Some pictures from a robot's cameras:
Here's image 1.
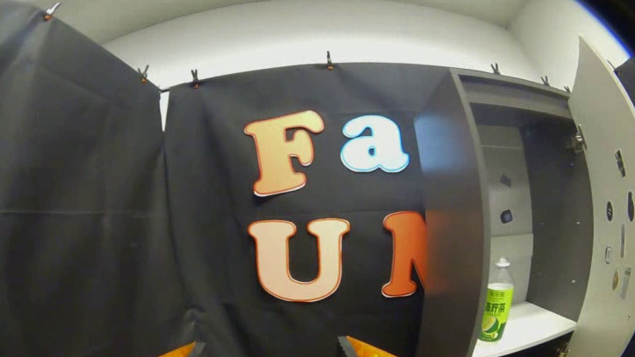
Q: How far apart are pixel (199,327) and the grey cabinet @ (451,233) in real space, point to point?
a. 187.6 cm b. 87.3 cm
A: b
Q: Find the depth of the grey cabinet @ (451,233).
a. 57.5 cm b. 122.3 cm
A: a
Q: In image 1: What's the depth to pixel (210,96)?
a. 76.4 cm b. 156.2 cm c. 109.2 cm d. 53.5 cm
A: c
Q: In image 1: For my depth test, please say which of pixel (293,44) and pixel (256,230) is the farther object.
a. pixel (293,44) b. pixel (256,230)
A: a
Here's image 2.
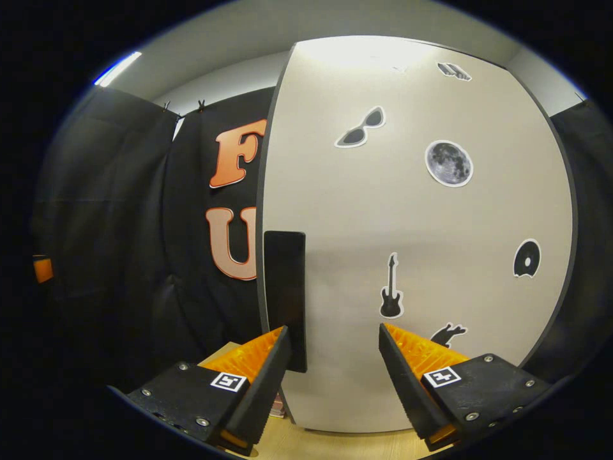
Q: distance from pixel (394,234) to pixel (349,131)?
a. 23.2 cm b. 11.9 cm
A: b
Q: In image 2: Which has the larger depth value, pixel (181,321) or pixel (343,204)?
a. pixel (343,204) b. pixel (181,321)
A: b
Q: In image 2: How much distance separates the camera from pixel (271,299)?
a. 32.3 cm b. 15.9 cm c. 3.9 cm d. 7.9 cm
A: b
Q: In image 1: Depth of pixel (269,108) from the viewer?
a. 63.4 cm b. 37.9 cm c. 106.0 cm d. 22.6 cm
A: c
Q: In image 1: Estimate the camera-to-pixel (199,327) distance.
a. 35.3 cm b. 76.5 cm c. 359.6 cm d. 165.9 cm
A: b
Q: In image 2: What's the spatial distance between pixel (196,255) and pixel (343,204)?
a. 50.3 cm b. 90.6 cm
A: b
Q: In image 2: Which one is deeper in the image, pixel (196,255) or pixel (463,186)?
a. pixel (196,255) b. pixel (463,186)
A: a
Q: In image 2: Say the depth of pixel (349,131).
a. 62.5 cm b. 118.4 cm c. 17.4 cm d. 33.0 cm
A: c
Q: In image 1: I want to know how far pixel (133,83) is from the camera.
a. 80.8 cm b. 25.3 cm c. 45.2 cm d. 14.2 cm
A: a
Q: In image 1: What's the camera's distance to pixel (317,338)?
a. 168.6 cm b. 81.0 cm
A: b
